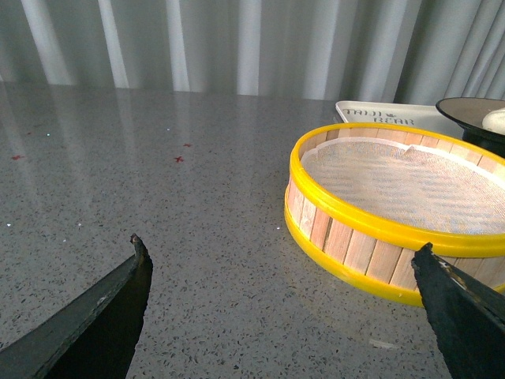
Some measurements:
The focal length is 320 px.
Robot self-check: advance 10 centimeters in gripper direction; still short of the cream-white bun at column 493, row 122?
Yes
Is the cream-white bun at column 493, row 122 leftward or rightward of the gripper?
Pretty sure it's right.
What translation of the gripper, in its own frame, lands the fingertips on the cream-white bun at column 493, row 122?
You'd move 30.7 centimeters right, 5.3 centimeters down and 32.1 centimeters forward.
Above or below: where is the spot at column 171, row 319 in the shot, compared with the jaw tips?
In the shot, the spot at column 171, row 319 is below the jaw tips.
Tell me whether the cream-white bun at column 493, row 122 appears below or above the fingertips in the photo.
The cream-white bun at column 493, row 122 appears above the fingertips in the photo.
